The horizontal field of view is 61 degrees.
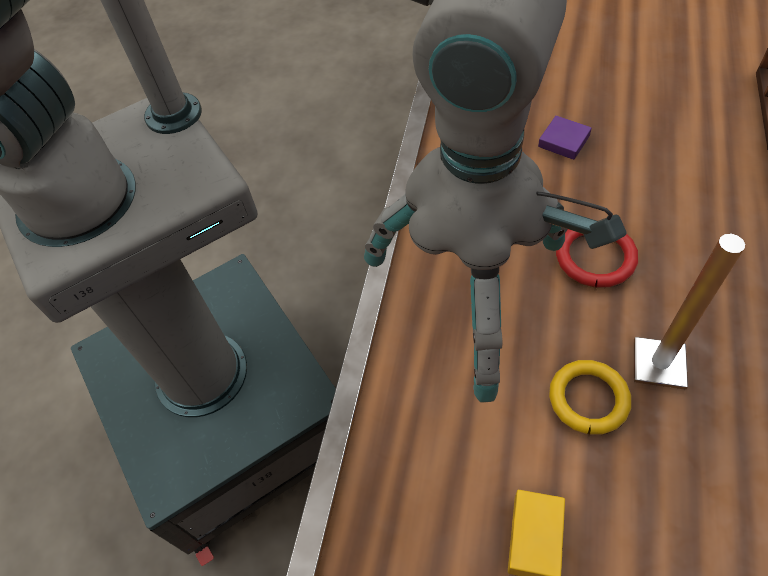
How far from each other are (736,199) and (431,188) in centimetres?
61.8

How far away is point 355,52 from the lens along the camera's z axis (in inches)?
99.29

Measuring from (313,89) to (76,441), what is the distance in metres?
1.456

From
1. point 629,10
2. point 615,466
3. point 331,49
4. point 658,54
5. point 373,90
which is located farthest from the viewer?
point 331,49

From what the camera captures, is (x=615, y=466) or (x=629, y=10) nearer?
(x=615, y=466)

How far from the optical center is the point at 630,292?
0.842 metres

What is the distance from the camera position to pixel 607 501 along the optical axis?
70.0 cm

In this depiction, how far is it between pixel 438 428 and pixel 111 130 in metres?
0.690

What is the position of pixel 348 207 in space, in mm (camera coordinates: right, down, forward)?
(-114, -259, 2084)

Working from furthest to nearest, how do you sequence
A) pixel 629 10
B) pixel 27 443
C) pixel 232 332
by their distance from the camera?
pixel 27 443 > pixel 232 332 > pixel 629 10

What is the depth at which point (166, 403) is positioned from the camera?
1.409 m

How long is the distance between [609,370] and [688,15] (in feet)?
2.448

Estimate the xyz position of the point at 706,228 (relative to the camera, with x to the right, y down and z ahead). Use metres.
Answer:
(0.443, -0.082, 0.889)

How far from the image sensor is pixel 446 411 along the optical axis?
0.772 m

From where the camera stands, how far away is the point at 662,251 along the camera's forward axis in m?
0.874

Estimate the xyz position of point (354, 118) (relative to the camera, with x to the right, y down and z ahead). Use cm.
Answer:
(-10.5, -60.6, 231.4)

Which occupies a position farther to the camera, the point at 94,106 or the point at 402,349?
the point at 94,106

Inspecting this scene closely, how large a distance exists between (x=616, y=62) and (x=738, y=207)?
343 millimetres

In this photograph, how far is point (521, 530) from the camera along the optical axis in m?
0.662

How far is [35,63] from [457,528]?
2.358 feet

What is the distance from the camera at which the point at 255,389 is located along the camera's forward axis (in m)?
1.418

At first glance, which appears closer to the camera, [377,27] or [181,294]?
[181,294]

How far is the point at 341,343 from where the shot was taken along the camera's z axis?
180.9cm
